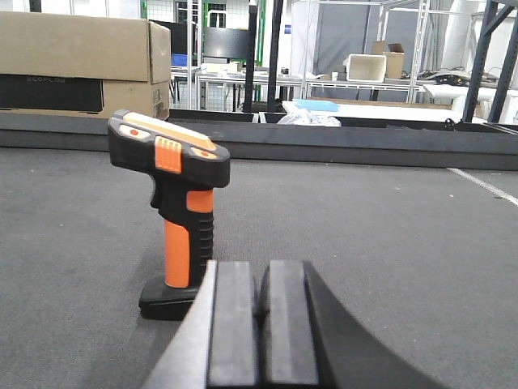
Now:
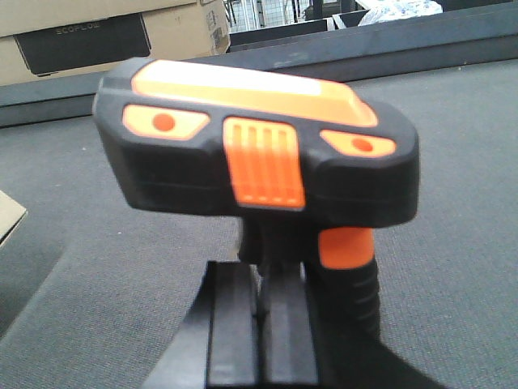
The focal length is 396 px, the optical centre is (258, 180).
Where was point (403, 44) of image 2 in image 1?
[291, 140]
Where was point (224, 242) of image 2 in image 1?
[137, 237]
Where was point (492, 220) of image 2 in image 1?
[304, 243]
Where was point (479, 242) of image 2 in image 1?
[292, 252]
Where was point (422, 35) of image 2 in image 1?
[303, 136]
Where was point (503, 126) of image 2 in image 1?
[335, 200]
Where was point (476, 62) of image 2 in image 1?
[338, 161]
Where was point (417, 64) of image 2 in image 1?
[299, 155]
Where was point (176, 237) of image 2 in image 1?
[104, 231]
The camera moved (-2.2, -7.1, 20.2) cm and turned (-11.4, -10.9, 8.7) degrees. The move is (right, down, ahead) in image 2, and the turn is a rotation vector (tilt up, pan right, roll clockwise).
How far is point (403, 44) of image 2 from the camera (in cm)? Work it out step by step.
Same point in image 1: (291, 140)
Lens distortion: small
Corrected for the turn = (291, 140) rotated by (11.4, 10.9, -8.7) degrees = (359, 44)
Shift in x = 359 - 403 = -44 px
Pixels from centre = 359 - 258 = 101 px
Depth = (focal length · move right - pixels from centre · move ahead) / shift = (396 · (-2.2) - 101 · 20.2) / (-44) = (-871.2 - 2040.2) / (-44) = -2911.4 / (-44) = 66.2 cm
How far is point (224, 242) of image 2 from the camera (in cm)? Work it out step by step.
Same point in image 1: (137, 237)
Lens distortion: small
Corrected for the turn = (137, 237) rotated by (11.4, 10.9, -8.7) degrees = (220, 168)
Shift in y = 168 - 242 = -74 px
Pixels from centre = 168 - 180 = -12 px
Depth = (focal length · move down - pixels from centre · move ahead) / shift = (396 · (-7.1) - (-12) · 20.2) / (-74) = (-2811.6 - (-242.4)) / (-74) = -2569.2 / (-74) = 34.7 cm
